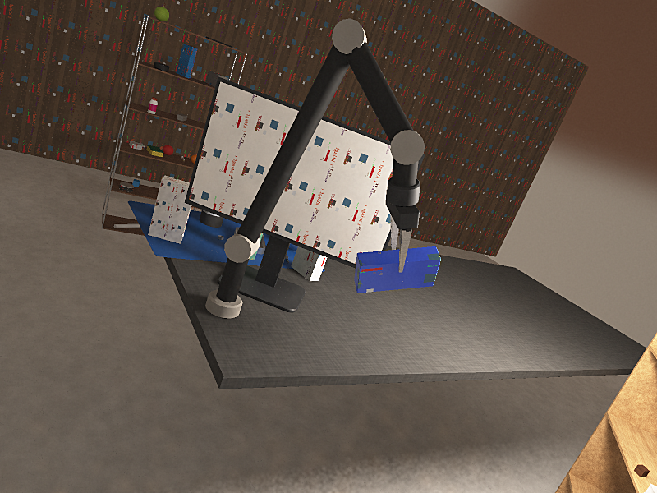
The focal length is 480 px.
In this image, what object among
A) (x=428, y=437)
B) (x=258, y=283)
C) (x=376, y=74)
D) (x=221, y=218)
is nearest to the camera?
(x=376, y=74)

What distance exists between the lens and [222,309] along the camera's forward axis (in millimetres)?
1078

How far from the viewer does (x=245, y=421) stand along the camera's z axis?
1.882m

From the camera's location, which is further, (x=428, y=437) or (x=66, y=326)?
(x=428, y=437)

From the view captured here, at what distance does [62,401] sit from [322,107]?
1401mm

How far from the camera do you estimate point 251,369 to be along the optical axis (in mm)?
949

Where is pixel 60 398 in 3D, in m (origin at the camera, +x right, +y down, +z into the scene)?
(-0.925, 0.525, 1.668)

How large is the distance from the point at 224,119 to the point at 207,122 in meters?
0.046

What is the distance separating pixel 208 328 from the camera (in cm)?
103.2

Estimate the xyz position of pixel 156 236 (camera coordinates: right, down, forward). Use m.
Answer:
(-0.487, -0.029, 1.370)

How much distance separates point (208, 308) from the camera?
1091mm

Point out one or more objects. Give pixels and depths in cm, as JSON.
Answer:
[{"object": "box", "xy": [170, 210], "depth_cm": 134.9}, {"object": "monitor", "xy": [312, 200], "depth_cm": 122.2}]

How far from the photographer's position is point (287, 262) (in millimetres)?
1527

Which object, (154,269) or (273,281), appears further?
(154,269)

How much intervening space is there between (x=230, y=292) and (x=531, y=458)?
6.420 ft

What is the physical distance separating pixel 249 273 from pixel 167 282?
151.3cm

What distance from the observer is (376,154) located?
1171 mm

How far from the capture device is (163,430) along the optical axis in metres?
1.698
